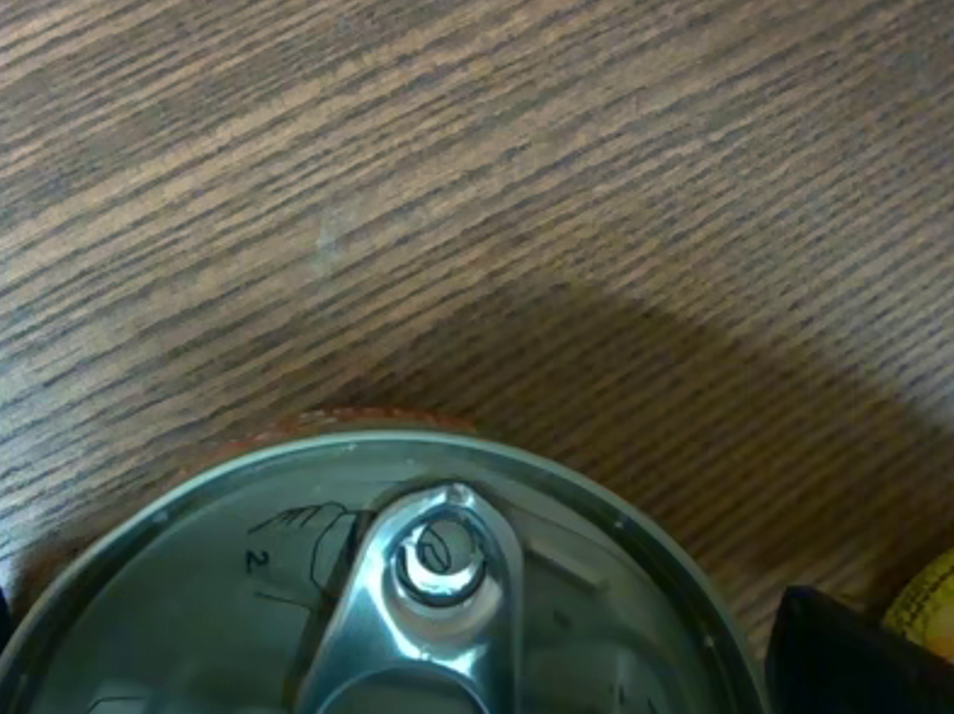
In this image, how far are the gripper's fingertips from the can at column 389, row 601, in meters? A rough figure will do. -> 0.02
